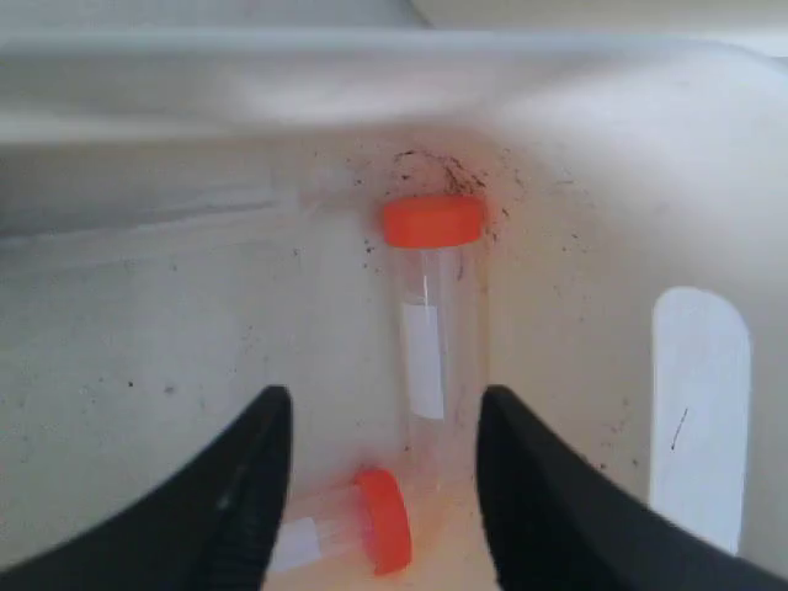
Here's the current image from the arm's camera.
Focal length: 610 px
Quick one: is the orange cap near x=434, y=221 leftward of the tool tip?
No
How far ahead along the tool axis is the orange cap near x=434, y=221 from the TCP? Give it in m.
0.095
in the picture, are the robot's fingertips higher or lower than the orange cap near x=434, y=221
Lower
